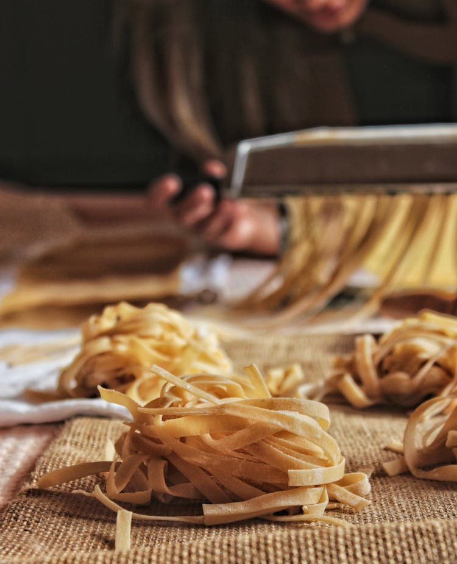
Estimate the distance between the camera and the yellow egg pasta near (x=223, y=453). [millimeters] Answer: The estimated depth of the yellow egg pasta near (x=223, y=453) from the camera is 473 mm.
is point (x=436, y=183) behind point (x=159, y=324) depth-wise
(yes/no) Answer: yes
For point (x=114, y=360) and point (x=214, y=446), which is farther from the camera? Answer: Depth comparison of point (x=114, y=360) and point (x=214, y=446): the farther is point (x=114, y=360).
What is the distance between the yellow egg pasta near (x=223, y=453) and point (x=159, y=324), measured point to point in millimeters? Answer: A straight line from the yellow egg pasta near (x=223, y=453) to point (x=159, y=324) would be 105 mm long.
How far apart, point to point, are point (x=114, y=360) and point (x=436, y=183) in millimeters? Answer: In the real scene, point (x=114, y=360) and point (x=436, y=183) are separated by 238 mm, point to point.
